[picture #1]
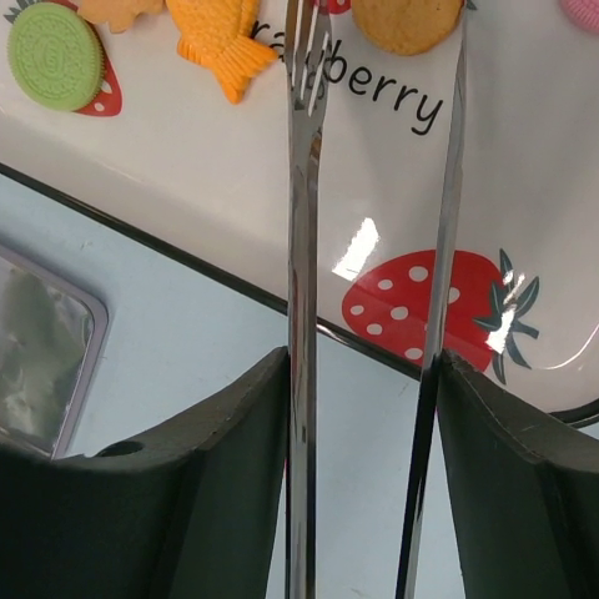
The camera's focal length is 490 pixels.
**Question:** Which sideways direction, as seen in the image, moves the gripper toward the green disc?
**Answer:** left

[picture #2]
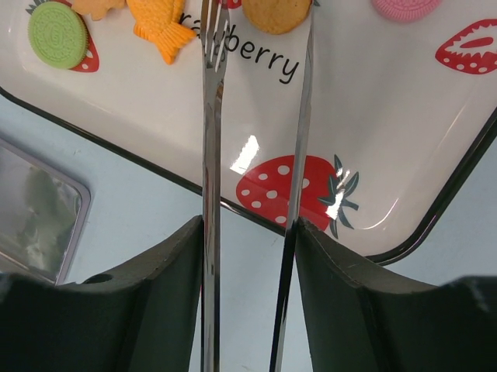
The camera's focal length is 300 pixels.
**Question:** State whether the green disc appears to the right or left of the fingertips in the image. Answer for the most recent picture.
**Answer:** left

